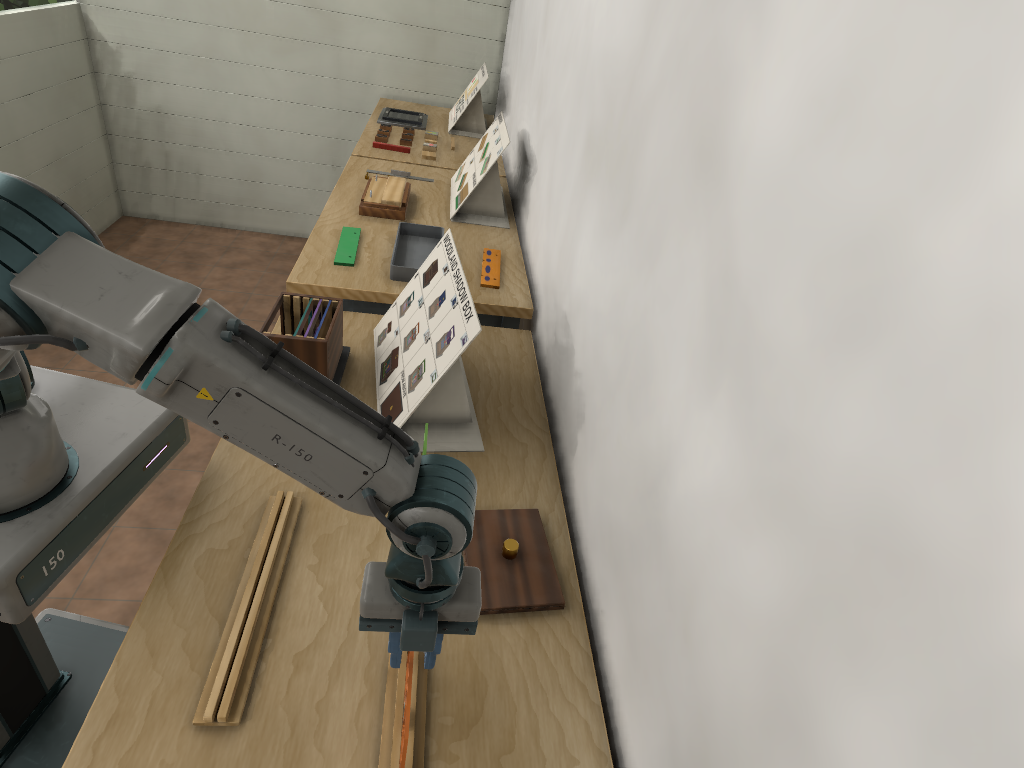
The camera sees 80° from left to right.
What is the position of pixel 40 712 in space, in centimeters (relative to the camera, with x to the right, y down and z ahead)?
(-89.2, 62.1, 116.1)

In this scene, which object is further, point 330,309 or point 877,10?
point 330,309

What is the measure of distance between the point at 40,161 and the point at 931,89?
344.5cm

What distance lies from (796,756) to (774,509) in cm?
16.9

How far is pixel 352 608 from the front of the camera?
842 millimetres

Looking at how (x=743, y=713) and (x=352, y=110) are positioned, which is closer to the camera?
(x=743, y=713)

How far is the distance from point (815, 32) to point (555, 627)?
753 millimetres

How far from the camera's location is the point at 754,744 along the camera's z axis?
0.476 meters

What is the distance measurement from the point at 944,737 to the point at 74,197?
3.769 metres

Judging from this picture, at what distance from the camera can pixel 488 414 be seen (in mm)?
1244

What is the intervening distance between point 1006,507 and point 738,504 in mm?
245

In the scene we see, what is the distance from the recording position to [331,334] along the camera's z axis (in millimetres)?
1157

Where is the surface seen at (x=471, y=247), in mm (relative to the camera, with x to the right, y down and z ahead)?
(-119, -400, 1799)

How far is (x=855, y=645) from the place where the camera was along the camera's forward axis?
381 mm

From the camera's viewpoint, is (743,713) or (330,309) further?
(330,309)

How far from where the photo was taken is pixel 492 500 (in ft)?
3.447

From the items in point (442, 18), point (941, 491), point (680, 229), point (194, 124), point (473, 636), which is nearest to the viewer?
point (941, 491)

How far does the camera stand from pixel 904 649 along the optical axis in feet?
1.130

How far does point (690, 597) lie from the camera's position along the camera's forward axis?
1.976 ft

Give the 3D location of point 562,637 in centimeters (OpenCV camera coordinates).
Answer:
(7.1, 35.4, 85.8)

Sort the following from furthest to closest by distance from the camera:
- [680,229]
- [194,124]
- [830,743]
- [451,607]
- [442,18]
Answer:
[194,124], [442,18], [680,229], [451,607], [830,743]

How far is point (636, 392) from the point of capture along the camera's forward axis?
80.2 centimetres

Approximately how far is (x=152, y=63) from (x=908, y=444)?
3.784m
